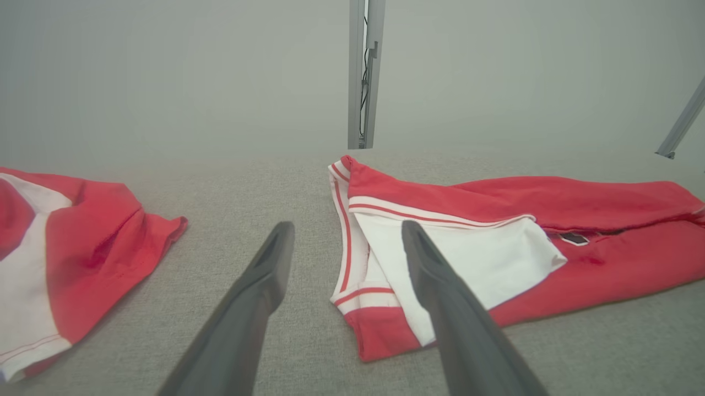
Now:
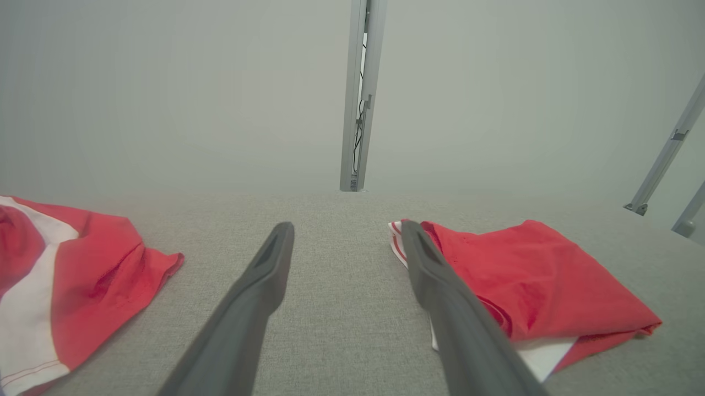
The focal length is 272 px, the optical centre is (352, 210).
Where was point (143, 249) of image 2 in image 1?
[143, 215]
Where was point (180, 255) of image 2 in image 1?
[183, 219]
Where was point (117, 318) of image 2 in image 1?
[119, 287]
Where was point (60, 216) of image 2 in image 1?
[50, 184]
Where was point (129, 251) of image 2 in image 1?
[127, 217]
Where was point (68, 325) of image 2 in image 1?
[68, 297]
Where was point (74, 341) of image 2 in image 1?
[74, 314]
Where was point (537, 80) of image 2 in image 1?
[562, 14]
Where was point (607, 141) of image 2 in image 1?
[636, 83]
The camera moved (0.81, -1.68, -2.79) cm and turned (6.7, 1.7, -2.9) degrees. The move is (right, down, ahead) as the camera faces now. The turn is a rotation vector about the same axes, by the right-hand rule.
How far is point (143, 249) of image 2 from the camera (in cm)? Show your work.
Same point in image 1: (143, 215)
Lens distortion: small
Corrected for the turn = (143, 215) rotated by (-6.7, -1.7, 2.9) degrees = (128, 236)
Shift in x = 128 - 143 = -15 px
Pixels from centre = 128 - 352 = -224 px
Depth = (focal length · move right - pixels from centre · move ahead) / shift = (272 · 0.81 - (-224) · (-2.79)) / (-15) = (220.32 - 624.96) / (-15) = -404.64 / (-15) = 27.0 cm
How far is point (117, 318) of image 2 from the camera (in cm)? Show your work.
Same point in image 1: (119, 287)
Lens distortion: too large to triangulate
Depth by eye ≈ 20.2 cm
